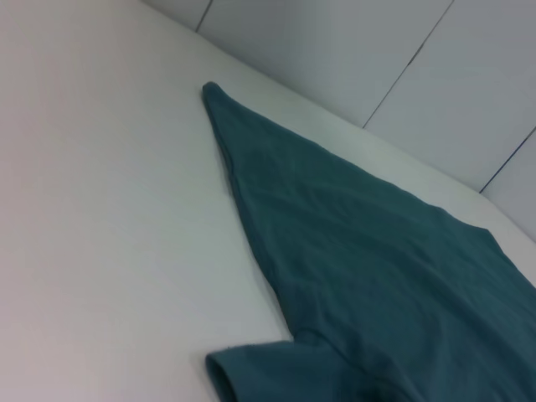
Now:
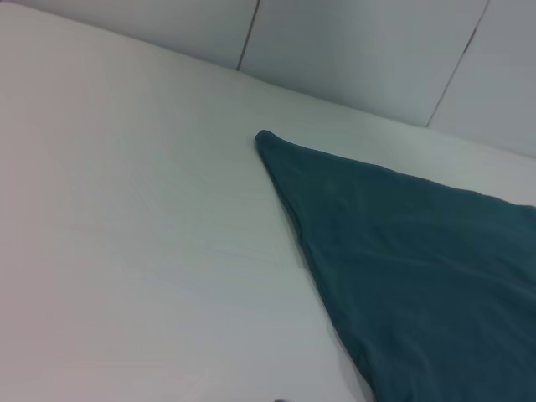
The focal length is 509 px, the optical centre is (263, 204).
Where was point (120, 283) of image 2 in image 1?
[49, 159]
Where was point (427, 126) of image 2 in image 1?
[364, 127]
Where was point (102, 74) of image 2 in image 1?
out of view
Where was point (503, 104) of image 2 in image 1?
[433, 121]
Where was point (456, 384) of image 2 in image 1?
[348, 306]
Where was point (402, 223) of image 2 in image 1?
[326, 188]
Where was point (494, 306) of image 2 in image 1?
[393, 265]
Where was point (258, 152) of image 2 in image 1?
[203, 101]
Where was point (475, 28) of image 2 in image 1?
[421, 44]
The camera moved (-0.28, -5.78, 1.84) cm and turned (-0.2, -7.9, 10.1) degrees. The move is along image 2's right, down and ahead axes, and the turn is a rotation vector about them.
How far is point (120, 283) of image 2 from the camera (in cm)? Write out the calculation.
In image 1: (49, 159)
Lens distortion: small
With the camera's turn undone = (49, 159) rotated by (0.2, 7.9, -10.1) degrees = (123, 190)
Disparity in y = 190 − 283 = -93 px
Pixels from centre = 190 − 204 = -14 px
Depth = (focal length × move down − pixels from centre × move ahead) / disparity = (509 × (-5.78) − (-14) × 1.84) / (-93) = (-2942.02 − (-25.76)) / (-93) = -2916.26 / (-93) = 31.4 cm
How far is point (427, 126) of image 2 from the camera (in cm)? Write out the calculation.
In image 1: (364, 127)
Lens distortion: small
With the camera's turn undone = (364, 127) rotated by (0.2, 7.9, -10.1) degrees = (423, 99)
Disparity in y = 99 − 126 = -27 px
Pixels from centre = 99 − 204 = -105 px
Depth = (focal length × move down − pixels from centre × move ahead) / disparity = (509 × (-5.78) − (-105) × 1.84) / (-27) = (-2942.02 − (-193.2)) / (-27) = -2748.82 / (-27) = 101.8 cm
